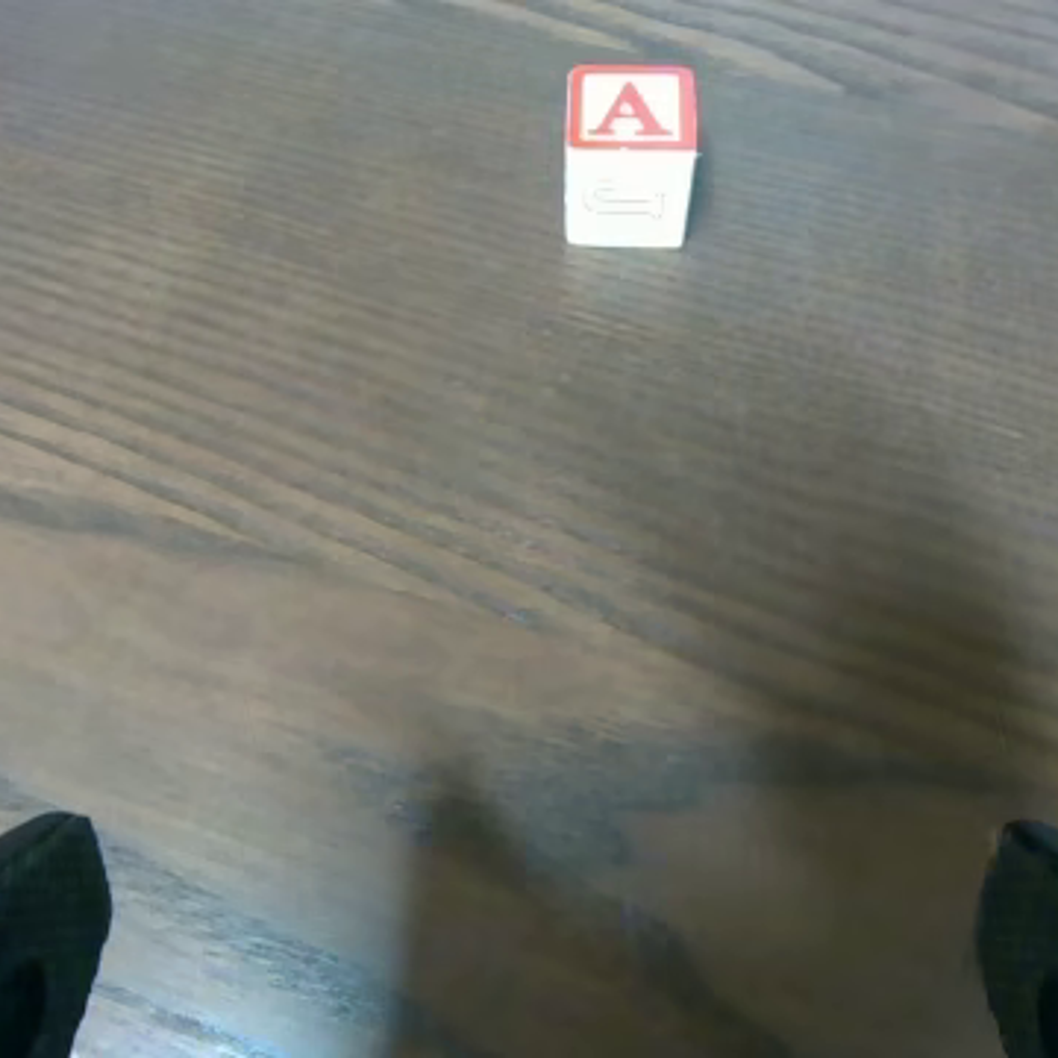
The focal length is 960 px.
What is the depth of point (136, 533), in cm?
20.7
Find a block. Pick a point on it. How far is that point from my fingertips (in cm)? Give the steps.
Where the fingertips would meet: pixel (521, 868), depth ≈ 9.5 cm
Block: pixel (627, 101), depth ≈ 22.2 cm
Forward = object depth - fingertip depth = 22.2 - 9.5 = 12.7 cm
Right of the fingertips ≈ 2.3 cm
Down from the fingertips ≈ -13.4 cm
Straight-line distance = √(forward² + right² + down²) = √(12.7² + 2.3² + (-13.4)²) = 18.6 cm
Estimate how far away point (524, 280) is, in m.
0.237
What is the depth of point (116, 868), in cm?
17.5
